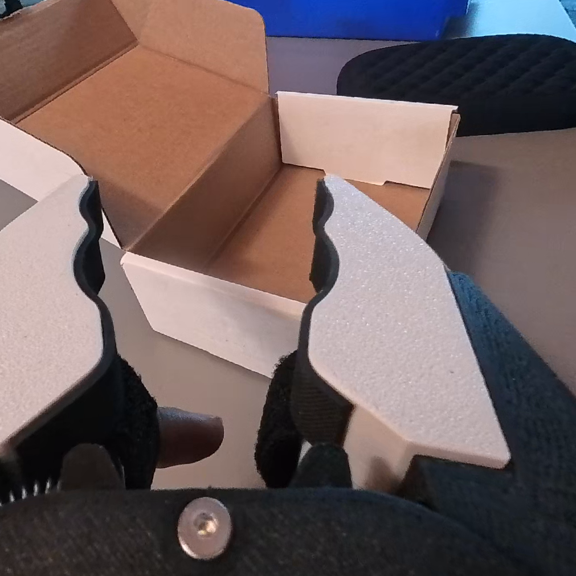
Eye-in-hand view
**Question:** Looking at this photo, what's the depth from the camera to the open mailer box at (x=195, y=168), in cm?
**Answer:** 22.6 cm.

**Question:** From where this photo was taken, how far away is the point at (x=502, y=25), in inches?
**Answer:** 17.5 in.

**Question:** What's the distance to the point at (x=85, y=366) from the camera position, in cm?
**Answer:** 7.0 cm.

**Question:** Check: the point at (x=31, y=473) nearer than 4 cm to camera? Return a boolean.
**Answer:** False

